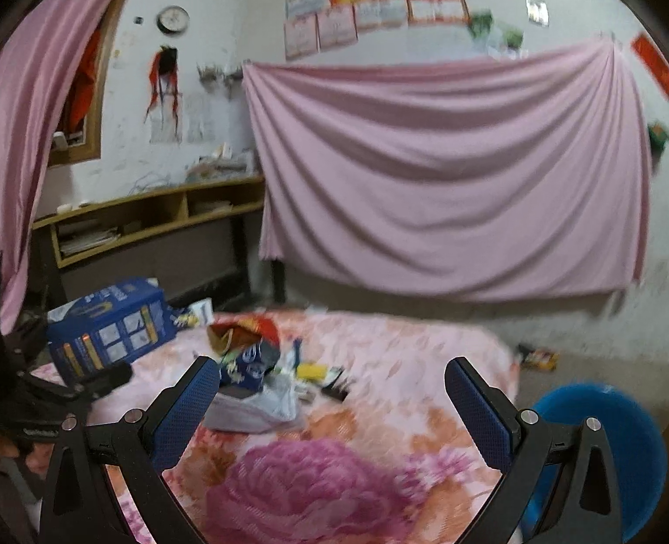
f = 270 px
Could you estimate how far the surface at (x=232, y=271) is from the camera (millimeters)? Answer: 1540 mm
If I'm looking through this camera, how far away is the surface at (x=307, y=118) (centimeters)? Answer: 105.0 cm
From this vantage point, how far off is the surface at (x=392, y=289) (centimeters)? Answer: 108.2 cm
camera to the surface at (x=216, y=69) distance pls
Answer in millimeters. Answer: 1030 mm
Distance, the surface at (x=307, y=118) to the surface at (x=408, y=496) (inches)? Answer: 49.2 in
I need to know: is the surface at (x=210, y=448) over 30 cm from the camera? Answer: no
